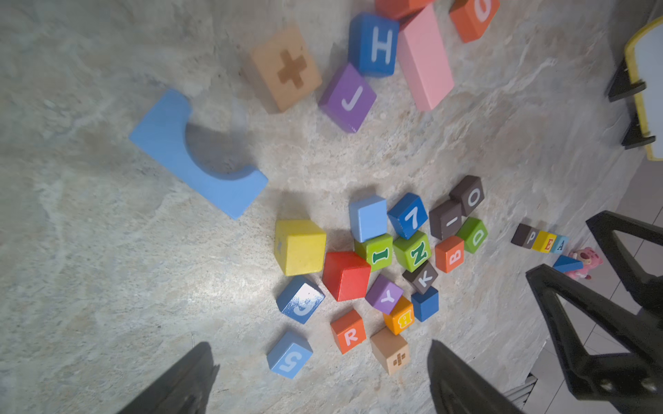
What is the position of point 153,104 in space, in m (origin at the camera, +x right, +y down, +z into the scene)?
(-0.089, -0.057, 0.123)

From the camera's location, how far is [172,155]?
10.9 cm

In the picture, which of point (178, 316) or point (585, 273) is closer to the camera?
point (178, 316)

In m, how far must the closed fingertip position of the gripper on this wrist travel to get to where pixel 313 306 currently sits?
0.10

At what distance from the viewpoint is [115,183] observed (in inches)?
4.96

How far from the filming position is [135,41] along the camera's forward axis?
0.11 metres

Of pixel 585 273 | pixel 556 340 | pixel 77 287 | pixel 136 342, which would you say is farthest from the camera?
pixel 585 273

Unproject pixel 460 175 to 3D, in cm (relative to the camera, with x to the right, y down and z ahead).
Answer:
(14.7, -4.2, 24.5)

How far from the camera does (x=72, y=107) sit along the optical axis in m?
0.11

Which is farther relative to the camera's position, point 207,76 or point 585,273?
point 585,273

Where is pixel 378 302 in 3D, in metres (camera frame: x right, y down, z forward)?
(0.056, 0.078, 0.228)

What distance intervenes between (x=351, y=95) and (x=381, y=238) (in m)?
0.11

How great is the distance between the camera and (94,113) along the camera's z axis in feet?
0.38

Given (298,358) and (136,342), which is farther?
(298,358)

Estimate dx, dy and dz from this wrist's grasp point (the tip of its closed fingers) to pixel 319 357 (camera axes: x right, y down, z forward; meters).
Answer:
(-0.002, 0.084, 0.143)

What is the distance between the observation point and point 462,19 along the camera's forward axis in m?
0.18

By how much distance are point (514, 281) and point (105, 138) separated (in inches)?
20.63

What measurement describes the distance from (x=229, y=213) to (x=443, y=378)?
0.388ft

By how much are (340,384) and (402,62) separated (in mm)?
306

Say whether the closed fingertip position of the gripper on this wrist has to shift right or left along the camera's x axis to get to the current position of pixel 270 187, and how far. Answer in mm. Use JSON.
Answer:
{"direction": "left", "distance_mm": 36}

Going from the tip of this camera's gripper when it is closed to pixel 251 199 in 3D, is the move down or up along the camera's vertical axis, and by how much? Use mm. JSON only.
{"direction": "up", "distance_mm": 60}

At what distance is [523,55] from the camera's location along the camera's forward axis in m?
0.23

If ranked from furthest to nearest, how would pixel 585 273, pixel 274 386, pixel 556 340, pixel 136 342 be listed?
pixel 585 273 > pixel 274 386 > pixel 556 340 > pixel 136 342

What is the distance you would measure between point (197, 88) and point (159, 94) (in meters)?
0.02

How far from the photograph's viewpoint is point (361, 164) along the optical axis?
0.19m

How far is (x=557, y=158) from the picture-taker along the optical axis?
12.60 inches

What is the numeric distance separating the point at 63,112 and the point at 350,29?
0.16 metres
